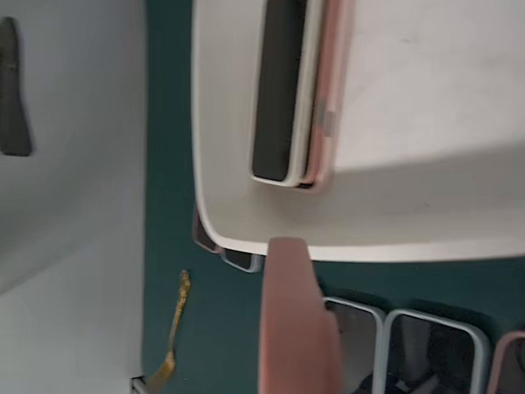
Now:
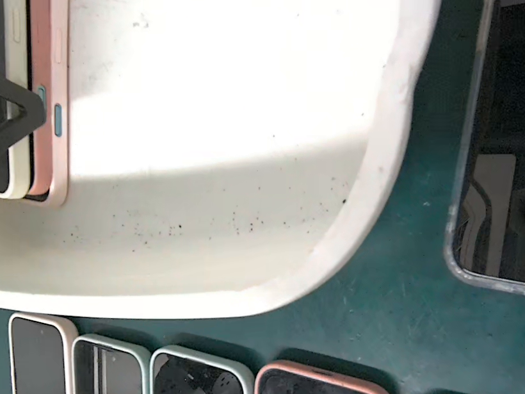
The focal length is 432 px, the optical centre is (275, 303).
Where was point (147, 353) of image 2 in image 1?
[383, 313]
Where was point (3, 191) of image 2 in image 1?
[282, 180]
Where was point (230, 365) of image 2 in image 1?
[468, 327]
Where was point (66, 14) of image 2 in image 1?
[346, 40]
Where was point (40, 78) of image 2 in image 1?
[323, 92]
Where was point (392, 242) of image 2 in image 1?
out of view
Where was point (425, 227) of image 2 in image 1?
out of view
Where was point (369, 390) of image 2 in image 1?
out of view
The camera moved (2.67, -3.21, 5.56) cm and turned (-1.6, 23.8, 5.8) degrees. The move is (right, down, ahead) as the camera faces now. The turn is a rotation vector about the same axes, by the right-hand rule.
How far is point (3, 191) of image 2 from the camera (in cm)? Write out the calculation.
Same point in image 1: (282, 180)
Lens distortion: small, but non-square pixels can throw off triangulation
Depth by eye ≈ 27.5 cm
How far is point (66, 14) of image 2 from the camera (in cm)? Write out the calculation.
Same point in image 1: (346, 40)
Lens distortion: small, but non-square pixels can throw off triangulation
Depth by eye ≈ 27.1 cm
